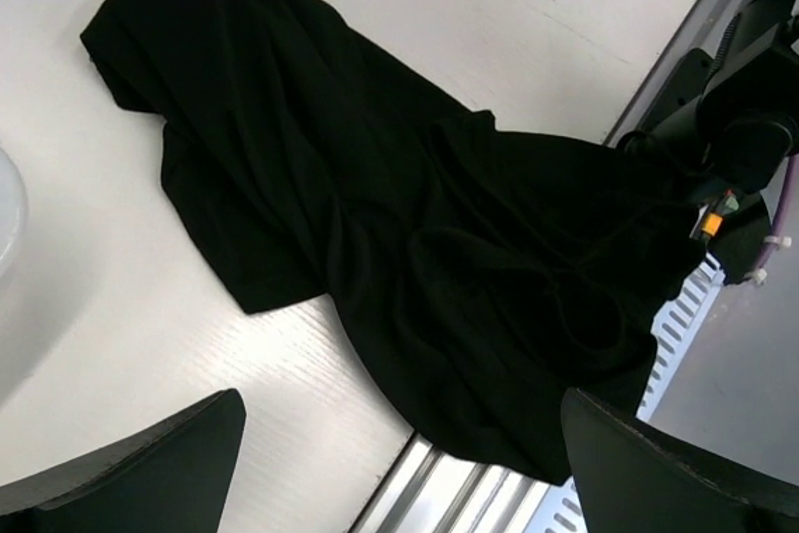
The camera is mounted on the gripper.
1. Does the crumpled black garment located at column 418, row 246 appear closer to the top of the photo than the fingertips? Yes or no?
Yes
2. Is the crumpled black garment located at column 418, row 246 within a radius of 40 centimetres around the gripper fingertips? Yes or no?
Yes
